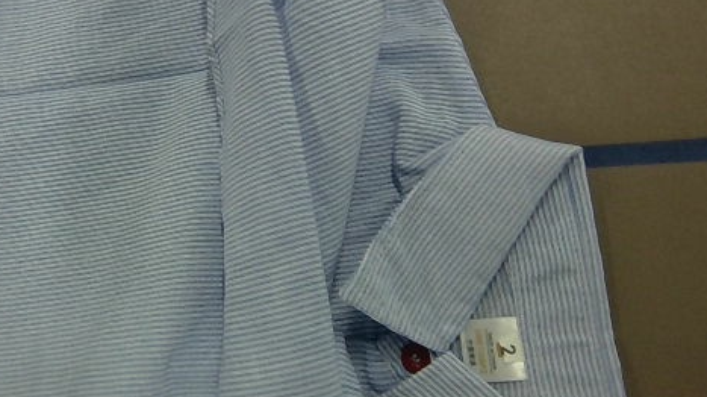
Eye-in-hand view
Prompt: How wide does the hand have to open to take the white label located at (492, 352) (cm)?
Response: 2.5 cm

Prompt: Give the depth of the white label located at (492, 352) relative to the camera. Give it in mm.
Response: 292 mm

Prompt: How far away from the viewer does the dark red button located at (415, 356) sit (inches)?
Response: 11.6 in

